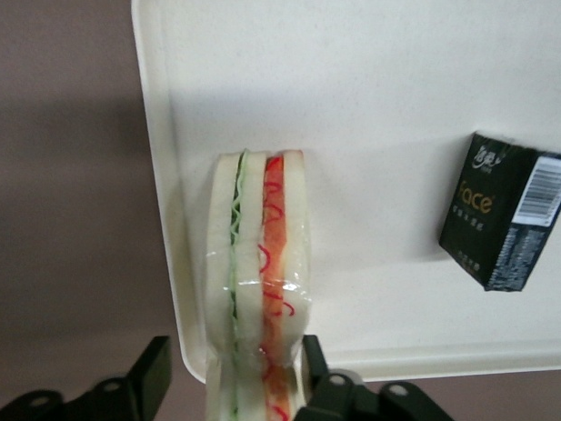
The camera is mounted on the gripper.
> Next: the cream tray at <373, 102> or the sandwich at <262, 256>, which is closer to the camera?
The sandwich.
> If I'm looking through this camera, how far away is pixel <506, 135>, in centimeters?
20.4 cm.
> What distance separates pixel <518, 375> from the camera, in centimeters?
27.6 cm.
